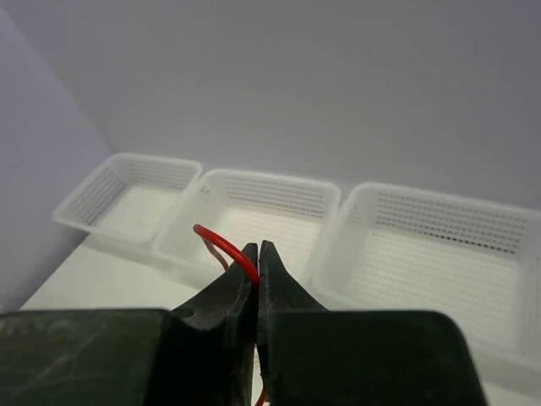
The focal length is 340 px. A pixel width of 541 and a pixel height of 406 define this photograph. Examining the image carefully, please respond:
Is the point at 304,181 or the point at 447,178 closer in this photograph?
the point at 447,178

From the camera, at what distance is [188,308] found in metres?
0.078

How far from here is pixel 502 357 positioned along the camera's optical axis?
1.351 ft

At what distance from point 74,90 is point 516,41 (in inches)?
35.88

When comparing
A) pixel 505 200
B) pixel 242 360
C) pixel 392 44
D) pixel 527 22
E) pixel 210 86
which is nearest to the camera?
pixel 242 360

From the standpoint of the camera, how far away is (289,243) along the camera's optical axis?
0.733m

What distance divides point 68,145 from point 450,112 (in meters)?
0.887

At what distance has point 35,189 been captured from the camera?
81.5cm

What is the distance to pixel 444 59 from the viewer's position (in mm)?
440

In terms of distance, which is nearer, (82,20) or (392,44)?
(392,44)

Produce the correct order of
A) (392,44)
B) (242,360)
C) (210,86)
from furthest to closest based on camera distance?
(210,86) → (392,44) → (242,360)

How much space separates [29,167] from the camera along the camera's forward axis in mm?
797

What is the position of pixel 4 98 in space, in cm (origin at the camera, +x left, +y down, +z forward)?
(59.4, -23.8, 73.4)

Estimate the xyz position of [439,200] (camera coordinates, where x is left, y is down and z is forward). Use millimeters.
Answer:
(-300, -8, 594)

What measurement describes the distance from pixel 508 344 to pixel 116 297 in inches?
29.62

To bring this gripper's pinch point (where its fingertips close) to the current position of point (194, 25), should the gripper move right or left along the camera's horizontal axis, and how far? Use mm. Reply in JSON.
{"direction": "left", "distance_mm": 126}

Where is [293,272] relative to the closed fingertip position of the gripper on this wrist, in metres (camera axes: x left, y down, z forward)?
(-0.049, 0.118, 0.532)

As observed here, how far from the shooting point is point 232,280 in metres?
0.098

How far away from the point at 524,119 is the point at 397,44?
201mm

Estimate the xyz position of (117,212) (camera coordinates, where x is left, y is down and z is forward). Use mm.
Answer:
(438, 20, 939)

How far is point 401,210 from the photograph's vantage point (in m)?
0.646

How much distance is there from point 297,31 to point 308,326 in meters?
0.539

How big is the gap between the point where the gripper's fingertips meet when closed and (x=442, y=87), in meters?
0.441

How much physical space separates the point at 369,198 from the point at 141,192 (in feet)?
2.162

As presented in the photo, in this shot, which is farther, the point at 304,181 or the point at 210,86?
the point at 304,181

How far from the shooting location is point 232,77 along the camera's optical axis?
0.608m

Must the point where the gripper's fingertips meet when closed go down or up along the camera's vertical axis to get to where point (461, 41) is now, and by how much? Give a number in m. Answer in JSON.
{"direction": "up", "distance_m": 0.226}
